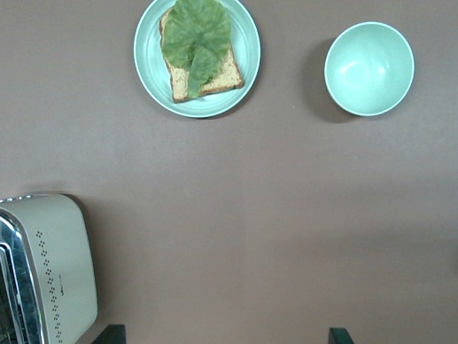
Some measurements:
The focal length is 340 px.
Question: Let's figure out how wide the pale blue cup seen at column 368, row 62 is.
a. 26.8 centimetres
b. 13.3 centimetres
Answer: b.

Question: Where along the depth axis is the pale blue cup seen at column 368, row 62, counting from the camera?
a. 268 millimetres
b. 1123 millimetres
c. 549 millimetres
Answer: c.

